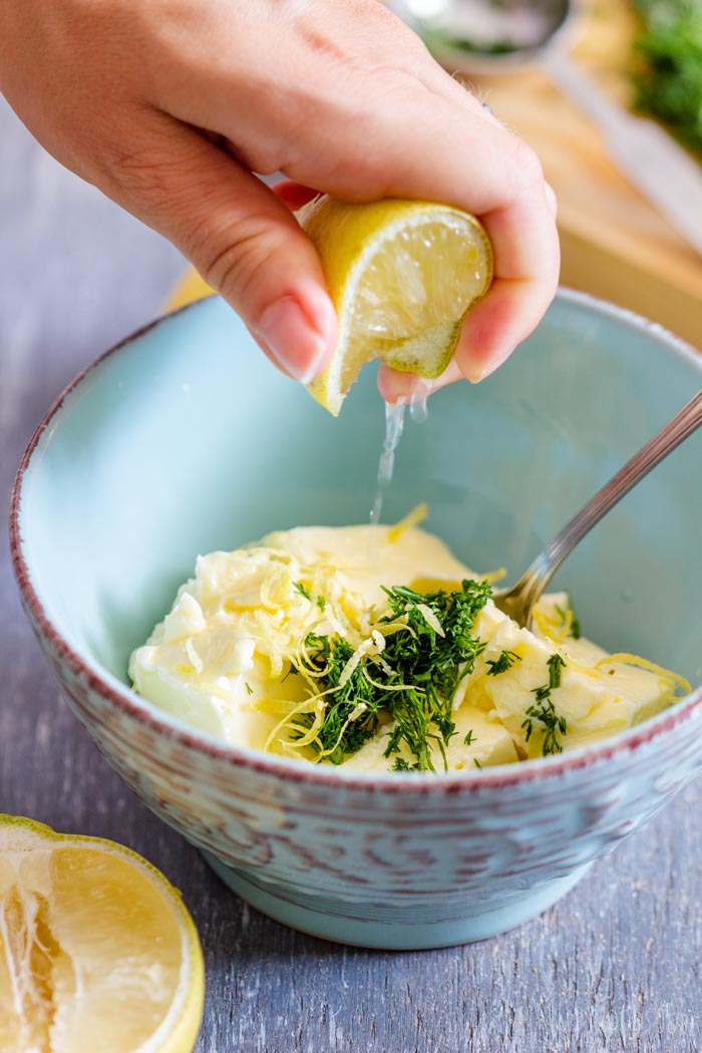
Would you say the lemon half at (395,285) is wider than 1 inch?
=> Yes
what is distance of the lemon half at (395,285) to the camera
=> 17.6 inches
